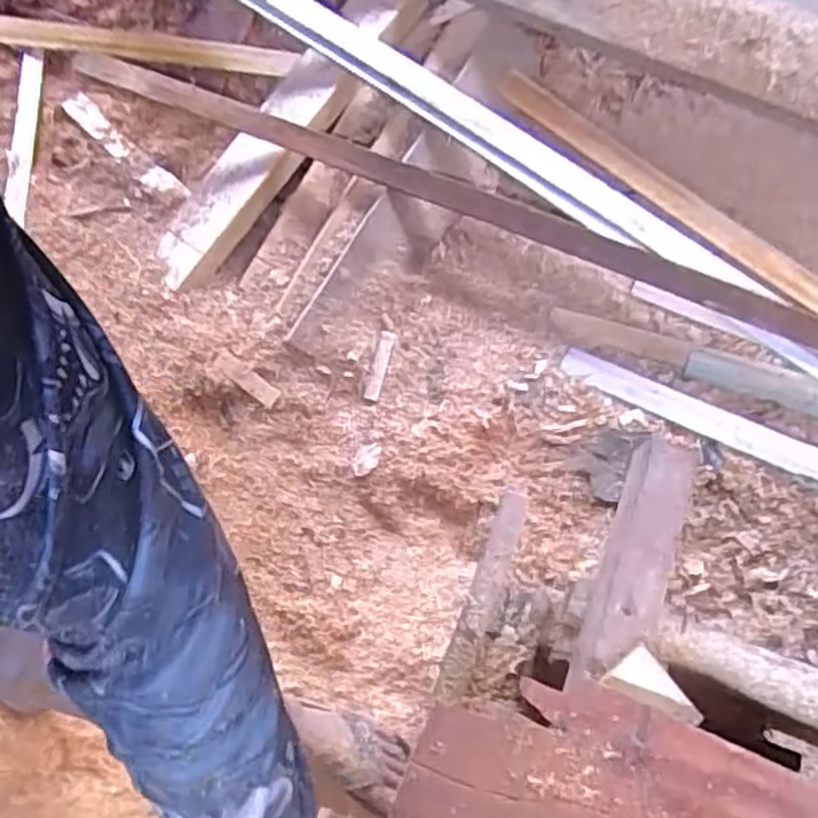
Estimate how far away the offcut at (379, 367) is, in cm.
129.1
